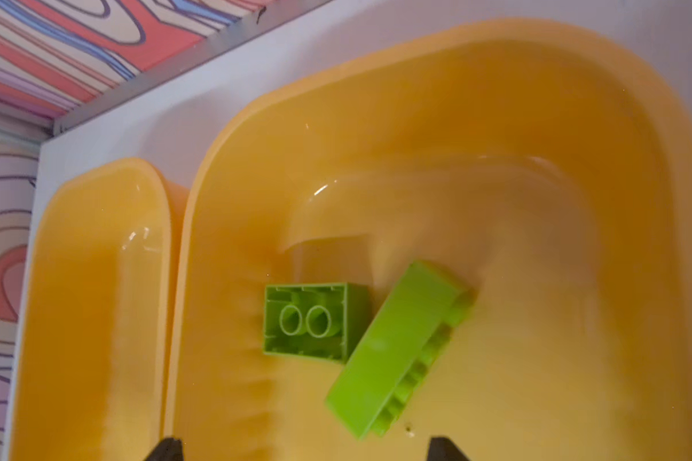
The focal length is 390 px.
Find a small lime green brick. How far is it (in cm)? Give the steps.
Pixel: (430, 301)
Edges: (346, 427), (449, 272)
Apparent size = sqrt((449 - 346)^2 + (427 - 272)^2) = 186 px
Physical size: about 6.5 cm
Depth = focal length * physical size / apparent size = 390 * 6.5 / 186 = 13.6 cm
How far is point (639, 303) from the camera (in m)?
0.110
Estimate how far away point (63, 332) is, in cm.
28.1
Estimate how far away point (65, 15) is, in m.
0.315
